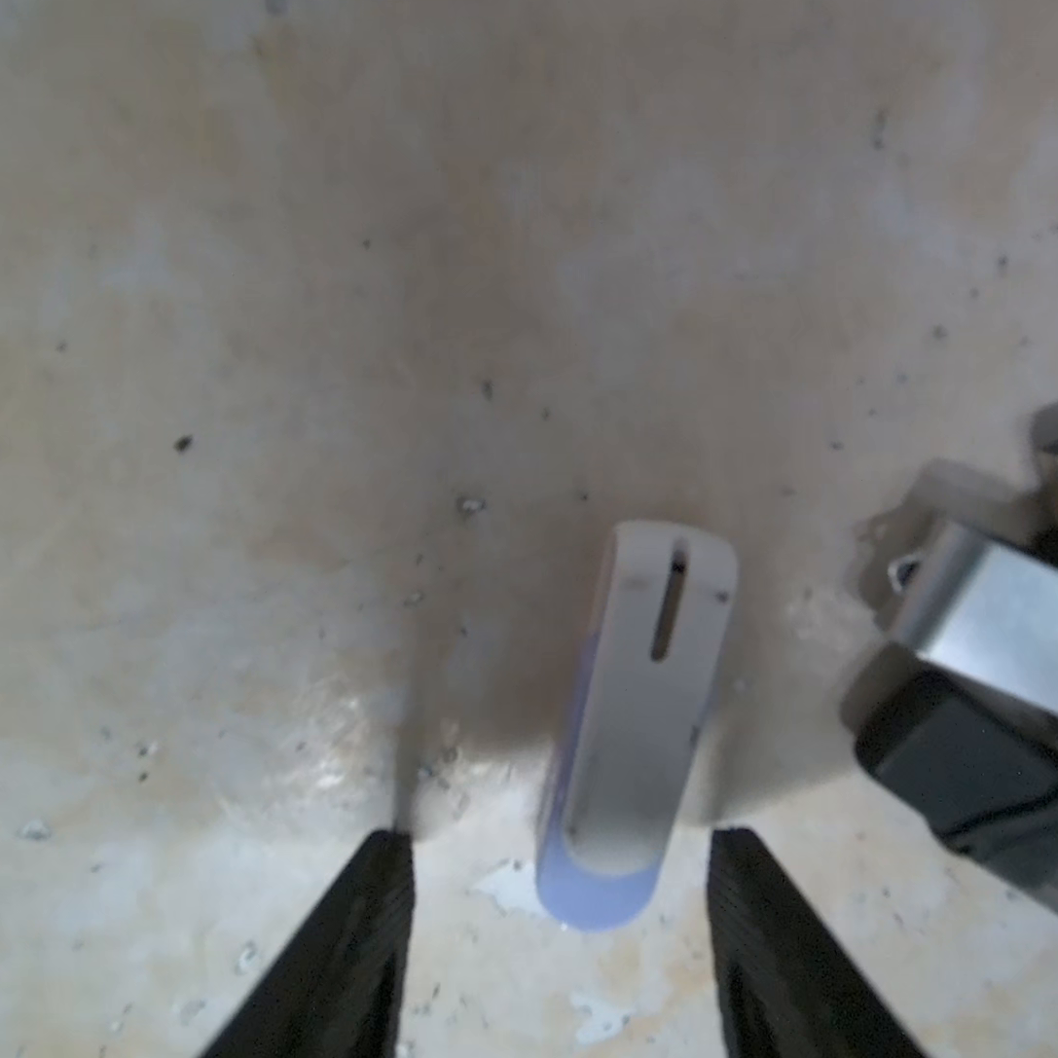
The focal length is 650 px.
Let me know the length of the white flash drive at x=669, y=569.
Options: 58 mm | 131 mm | 87 mm
58 mm
Is the width of the white flash drive at x=669, y=569 above 8 mm?
Options: Yes | No
Yes
Let me know the depth of the white flash drive at x=669, y=569.
Options: 34 mm | 140 mm | 88 mm | 55 mm
88 mm
